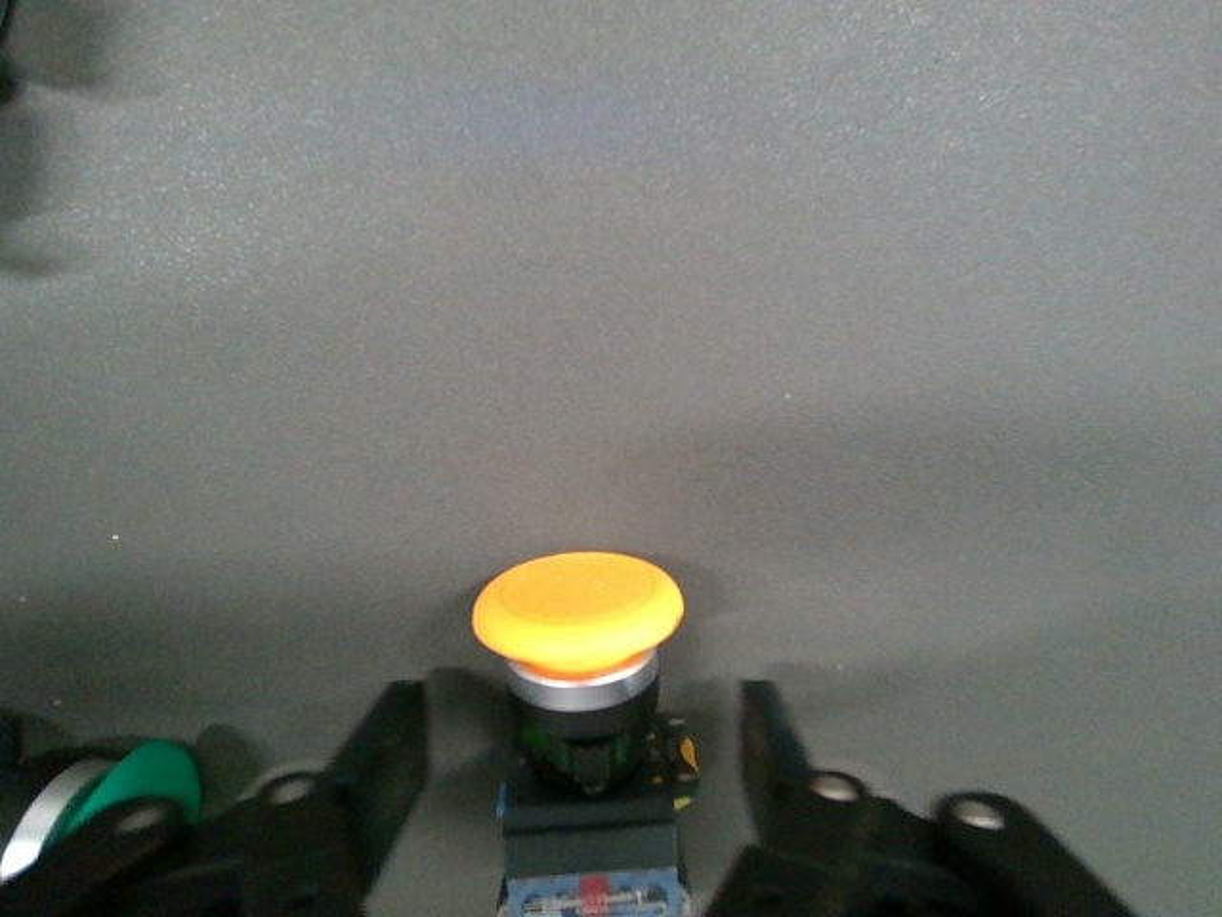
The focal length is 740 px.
Across, is the orange-yellow button located at x=579, y=612 bigger than 8.3 cm?
Nope.
How far back from the lens is the orange-yellow button located at x=579, y=612, in cm?
Approximately 13.5 cm.
